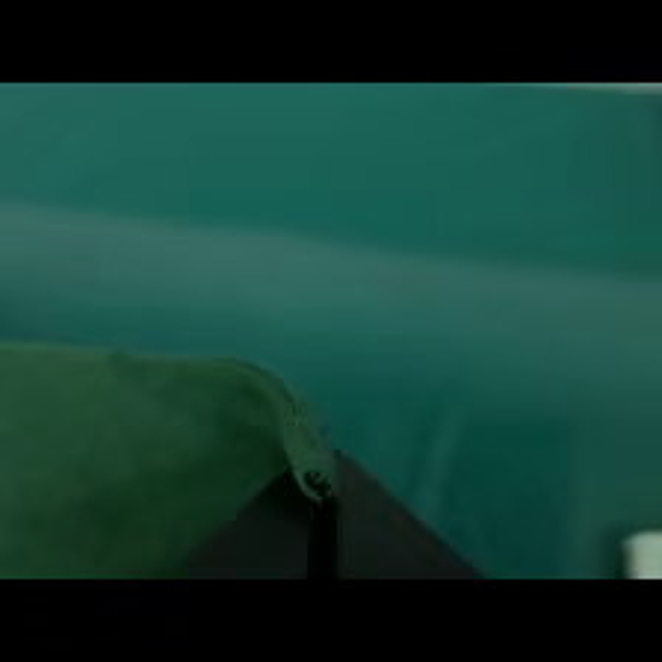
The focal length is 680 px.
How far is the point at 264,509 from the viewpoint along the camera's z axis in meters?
0.129

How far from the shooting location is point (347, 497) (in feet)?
0.448

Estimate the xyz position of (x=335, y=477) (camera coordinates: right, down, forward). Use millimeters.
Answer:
(11, 24, 148)

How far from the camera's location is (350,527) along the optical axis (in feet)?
0.407

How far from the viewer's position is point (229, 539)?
0.382 ft

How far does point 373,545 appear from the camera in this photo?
0.116 meters

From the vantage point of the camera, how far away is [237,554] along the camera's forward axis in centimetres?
11.1

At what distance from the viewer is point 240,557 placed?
11.0 cm

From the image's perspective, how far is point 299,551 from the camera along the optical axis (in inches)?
4.57

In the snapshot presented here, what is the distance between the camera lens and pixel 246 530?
12.0 centimetres
